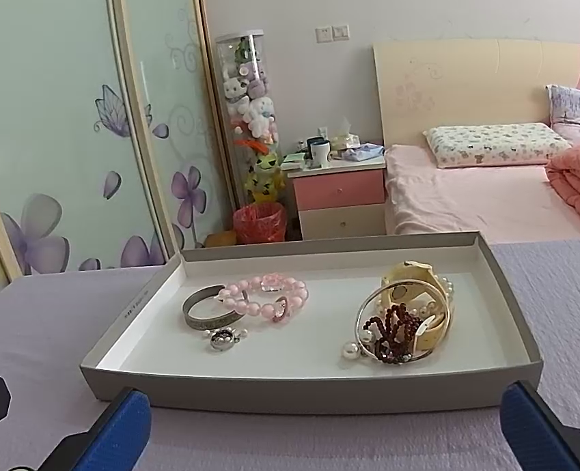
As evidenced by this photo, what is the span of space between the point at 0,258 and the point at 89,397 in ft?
2.33

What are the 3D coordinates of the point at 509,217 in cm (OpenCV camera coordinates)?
(68.3, -6.6, 119.4)

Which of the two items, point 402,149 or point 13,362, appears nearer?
point 13,362

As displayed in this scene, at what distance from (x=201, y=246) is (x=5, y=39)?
1326 mm

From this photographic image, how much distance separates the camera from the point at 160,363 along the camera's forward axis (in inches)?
13.11

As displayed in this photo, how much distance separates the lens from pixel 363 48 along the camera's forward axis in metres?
2.05

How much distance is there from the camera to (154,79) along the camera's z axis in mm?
1637

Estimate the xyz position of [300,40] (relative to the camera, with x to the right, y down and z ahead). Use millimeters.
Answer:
(38, -1048, 2094)

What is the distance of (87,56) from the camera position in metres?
1.21

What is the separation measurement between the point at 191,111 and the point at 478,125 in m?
1.43

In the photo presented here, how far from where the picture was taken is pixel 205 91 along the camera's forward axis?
85.56 inches

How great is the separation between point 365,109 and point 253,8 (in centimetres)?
84.2

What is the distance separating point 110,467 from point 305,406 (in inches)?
7.26

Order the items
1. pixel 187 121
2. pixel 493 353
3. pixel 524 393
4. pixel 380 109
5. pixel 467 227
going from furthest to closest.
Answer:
1. pixel 380 109
2. pixel 187 121
3. pixel 467 227
4. pixel 493 353
5. pixel 524 393

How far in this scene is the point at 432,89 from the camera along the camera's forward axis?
2.00m

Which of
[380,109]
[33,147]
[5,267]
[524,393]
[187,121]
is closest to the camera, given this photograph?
[524,393]

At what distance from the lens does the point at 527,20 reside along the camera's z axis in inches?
71.05

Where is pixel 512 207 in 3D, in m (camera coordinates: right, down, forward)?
(0.740, -0.105, 1.268)

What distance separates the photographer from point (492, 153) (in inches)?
65.16

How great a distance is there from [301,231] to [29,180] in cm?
139.3

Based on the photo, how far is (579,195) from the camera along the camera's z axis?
3.874 feet

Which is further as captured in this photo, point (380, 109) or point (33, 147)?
point (380, 109)

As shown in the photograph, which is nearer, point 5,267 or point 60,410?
point 60,410
